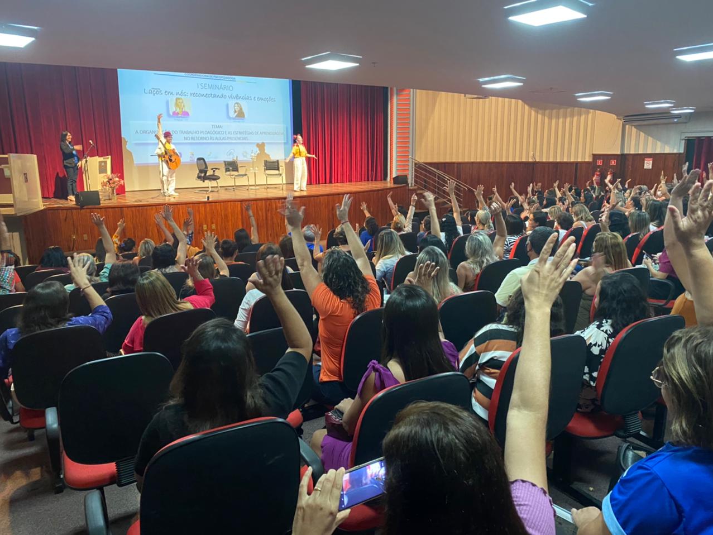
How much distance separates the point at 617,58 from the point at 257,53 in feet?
13.3

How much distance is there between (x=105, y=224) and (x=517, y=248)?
699 cm

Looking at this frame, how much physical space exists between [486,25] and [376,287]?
8.49ft

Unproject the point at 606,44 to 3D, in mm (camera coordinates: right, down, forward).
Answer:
(2450, -2184, 4940)

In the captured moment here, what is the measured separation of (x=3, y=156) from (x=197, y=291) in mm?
7534

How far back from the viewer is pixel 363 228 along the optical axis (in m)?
8.52

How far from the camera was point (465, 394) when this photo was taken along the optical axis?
1.85 m

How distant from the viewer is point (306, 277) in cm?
305

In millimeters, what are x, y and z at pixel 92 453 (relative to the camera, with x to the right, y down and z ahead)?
(-1089, 768, 2081)

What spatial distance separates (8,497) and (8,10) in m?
3.31

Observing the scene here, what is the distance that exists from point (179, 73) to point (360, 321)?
11.3 meters

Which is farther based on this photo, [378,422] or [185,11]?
[185,11]

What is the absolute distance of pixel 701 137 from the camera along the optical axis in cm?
1373

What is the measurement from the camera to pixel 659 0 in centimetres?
347

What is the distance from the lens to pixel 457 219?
22.1 feet

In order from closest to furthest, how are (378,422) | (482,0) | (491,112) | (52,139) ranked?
(378,422) < (482,0) < (52,139) < (491,112)

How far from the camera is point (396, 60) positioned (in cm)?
595

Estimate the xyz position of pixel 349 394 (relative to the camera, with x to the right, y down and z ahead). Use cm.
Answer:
(-4, 73, 290)

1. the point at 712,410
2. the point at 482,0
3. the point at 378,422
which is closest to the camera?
the point at 712,410

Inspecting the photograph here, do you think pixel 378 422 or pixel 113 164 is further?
pixel 113 164

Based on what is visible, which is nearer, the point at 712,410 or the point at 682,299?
the point at 712,410

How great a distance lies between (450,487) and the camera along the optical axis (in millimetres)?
759

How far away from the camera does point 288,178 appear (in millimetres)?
14400
